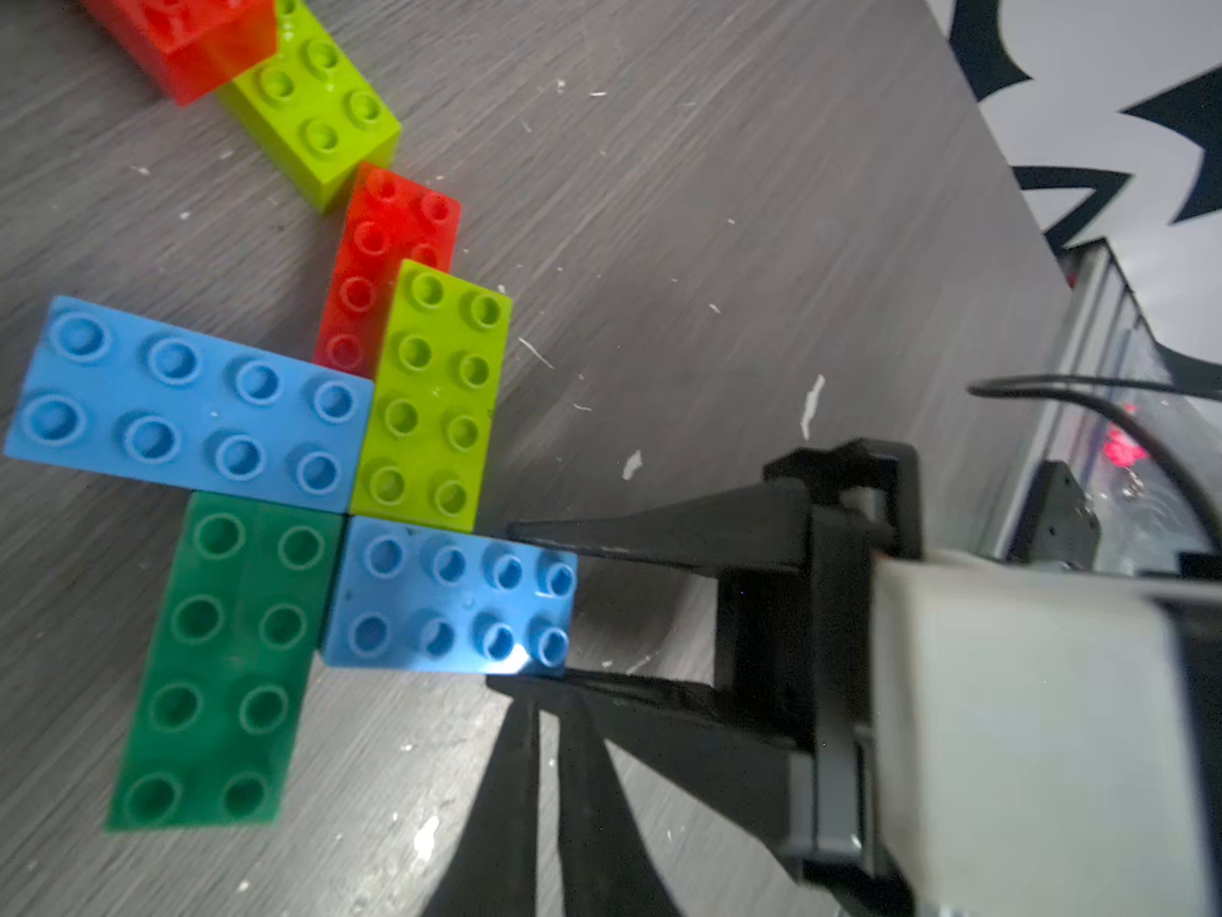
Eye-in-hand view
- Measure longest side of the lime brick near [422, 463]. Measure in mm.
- 62 millimeters.
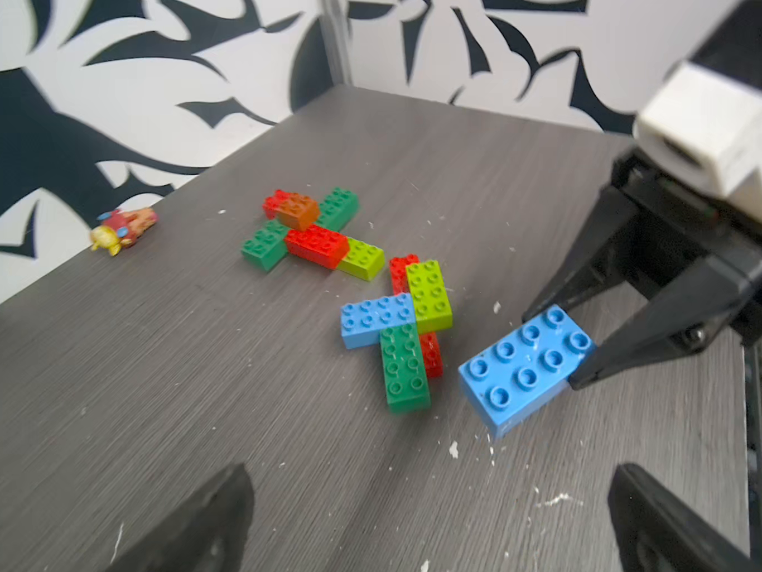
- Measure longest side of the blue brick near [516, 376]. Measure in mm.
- 64 millimeters.
